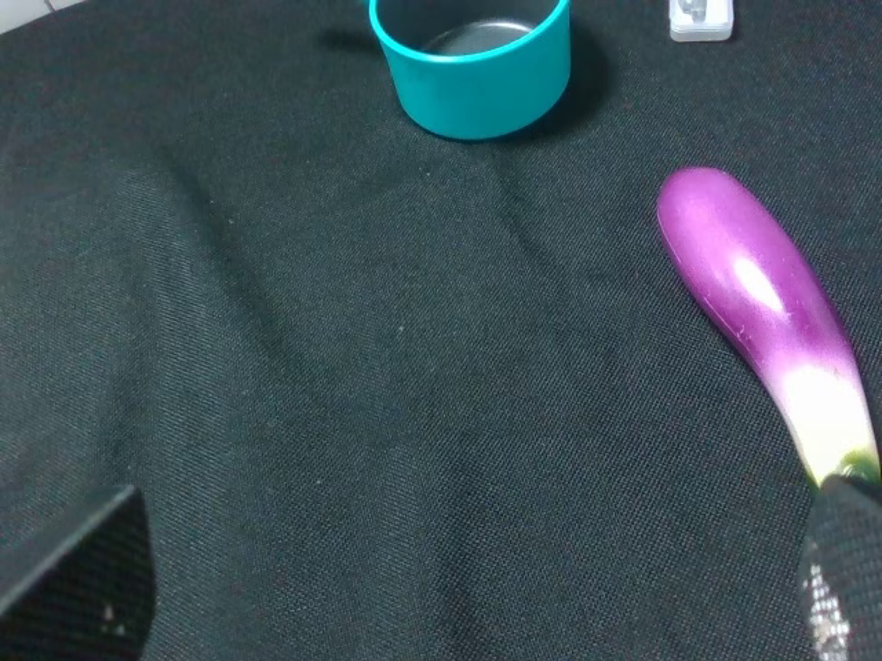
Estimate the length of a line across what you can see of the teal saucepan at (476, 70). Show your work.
Real size: about 10.5 cm
Opposite edges: (389, 70), (571, 70)
Size in the image = 571 - 389 = 182 px
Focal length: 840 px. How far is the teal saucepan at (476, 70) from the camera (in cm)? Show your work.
Distance = focal length * real size / size in the image = 840 * 10.5 / 182 = 48.5 cm
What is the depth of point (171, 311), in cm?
44.9
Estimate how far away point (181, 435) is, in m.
0.411
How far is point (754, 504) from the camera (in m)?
0.358
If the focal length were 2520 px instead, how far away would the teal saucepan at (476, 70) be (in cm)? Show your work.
Distance = focal length * real size / size in the image = 2520 * 10.5 / 182 = 145.4 cm
